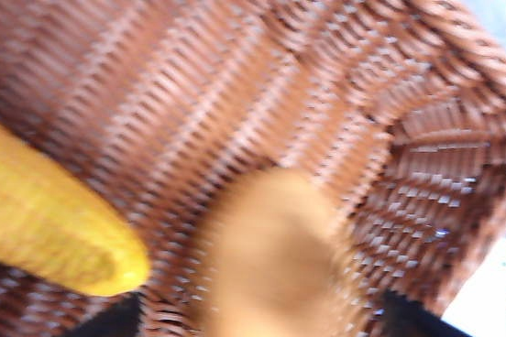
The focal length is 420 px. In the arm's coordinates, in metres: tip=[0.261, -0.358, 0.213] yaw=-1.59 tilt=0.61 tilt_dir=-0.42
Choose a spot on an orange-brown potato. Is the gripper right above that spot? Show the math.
Orange-brown potato: pixel (279, 284)
Where the gripper would land: (228, 304)
Error right in the image ≈ 0.025 m
Error up in the image ≈ 0.009 m
Image right, in the arm's axes = (cos(yaw), sin(yaw)) = (cos(-1.59), sin(-1.59)) = (-0.019, -1.000)
Image up, in the arm's axes = (-sin(yaw), cos(yaw)) = (1.000, -0.019)
Move = error right × image right + error up × image up = 0.025 × (-0.019, -1.000) + 0.009 × (1.000, -0.019) = (0.009, -0.025) m
New position = tip + move = (0.261, -0.358) + (0.009, -0.025) = (0.270, -0.383) m
Length of the move = √(0.009² + (-0.025)²) = 0.027 m
Lined up (within 0.02 m)? 0.027 ≥ 0.02, so no
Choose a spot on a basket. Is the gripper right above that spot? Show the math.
Basket: pixel (420, 137)
Where the gripper would land: (228, 304)
Error right in the image ≈ 0.106 m
Error up in the image ≈ 0.090 m
Image right, in the arm's axes = (cos(yaw), sin(yaw)) = (cos(-1.59), sin(-1.59)) = (-0.019, -1.000)
Image up, in the arm's axes = (-sin(yaw), cos(yaw)) = (1.000, -0.019)
Move = error right × image right + error up × image up = 0.106 × (-0.019, -1.000) + 0.090 × (1.000, -0.019) = (0.088, -0.108) m
New position = tip + move = (0.261, -0.358) + (0.088, -0.108) = (0.349, -0.466) m
Length of the move = √(0.088² + (-0.108)²) = 0.139 m
Lined up (within 0.02 m)? 0.139 ≥ 0.02, so no
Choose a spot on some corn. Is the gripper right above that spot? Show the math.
Corn: pixel (45, 210)
Where the gripper would land: (228, 304)
Error right in the image ≈ -0.074 m
Error up in the image ≈ 0.037 m
Image right, in the arm's axes = (cos(yaw), sin(yaw)) = (cos(-1.59), sin(-1.59)) = (-0.019, -1.000)
Image up, in the arm's axes = (-sin(yaw), cos(yaw)) = (1.000, -0.019)
Move = error right × image right + error up × image up = -0.074 × (-0.019, -1.000) + 0.037 × (1.000, -0.019) = (0.038, 0.073) m
New position = tip + move = (0.261, -0.358) + (0.038, 0.073) = (0.299, -0.285) m
Length of the move = √(0.038² + 0.073²) = 0.082 m
Lined up (within 0.02 m)? 0.082 ≥ 0.02, so no
